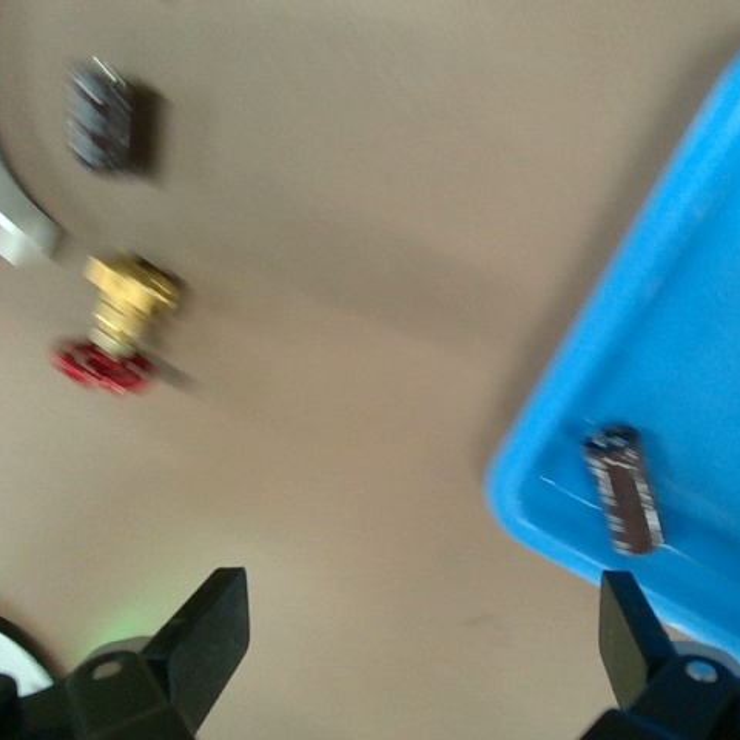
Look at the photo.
(1) Is the dark electrolytic capacitor at (615, 458) left or right of the gripper, and by how much?
Solution: It comes to 8.4 cm right.
(2) How far does the hand need to go straight ahead to be even with the dark electrolytic capacitor at (615, 458)?
Solution: I'd say 12.3 cm.
